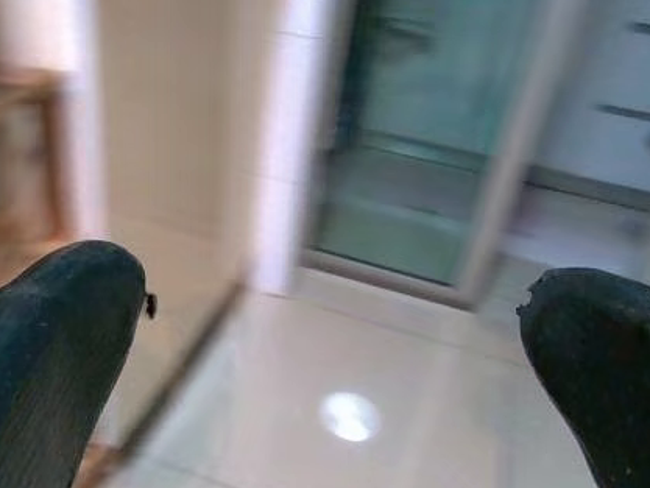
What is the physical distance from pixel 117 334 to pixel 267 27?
1010mm

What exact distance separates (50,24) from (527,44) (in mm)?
845

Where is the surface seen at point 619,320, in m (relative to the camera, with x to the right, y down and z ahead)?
(0.037, 0.009, 0.081)

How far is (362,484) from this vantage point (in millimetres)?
994

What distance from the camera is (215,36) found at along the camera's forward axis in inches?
34.29

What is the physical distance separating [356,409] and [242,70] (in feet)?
2.00

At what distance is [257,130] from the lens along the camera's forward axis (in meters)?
1.11

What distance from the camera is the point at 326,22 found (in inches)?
41.78

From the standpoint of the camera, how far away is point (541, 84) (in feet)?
3.75

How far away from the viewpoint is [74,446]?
0.08 m

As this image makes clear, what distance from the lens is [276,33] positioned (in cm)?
105.5

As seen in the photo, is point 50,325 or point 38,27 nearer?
point 50,325

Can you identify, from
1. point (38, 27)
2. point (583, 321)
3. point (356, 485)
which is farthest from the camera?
point (356, 485)

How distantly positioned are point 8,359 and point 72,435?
2.0 cm

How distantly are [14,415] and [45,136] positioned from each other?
642mm

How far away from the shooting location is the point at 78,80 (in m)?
0.61

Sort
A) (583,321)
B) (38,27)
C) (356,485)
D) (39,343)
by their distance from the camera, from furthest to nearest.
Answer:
(356,485)
(38,27)
(583,321)
(39,343)

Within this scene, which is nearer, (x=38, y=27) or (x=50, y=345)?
(x=50, y=345)

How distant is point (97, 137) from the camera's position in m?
0.67

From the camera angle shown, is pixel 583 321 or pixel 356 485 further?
pixel 356 485

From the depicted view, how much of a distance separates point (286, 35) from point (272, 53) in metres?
0.04

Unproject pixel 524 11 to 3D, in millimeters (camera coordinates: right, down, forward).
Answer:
(347, -407, 1113)

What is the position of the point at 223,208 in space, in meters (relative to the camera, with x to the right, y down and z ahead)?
(-0.174, -0.061, 1.058)
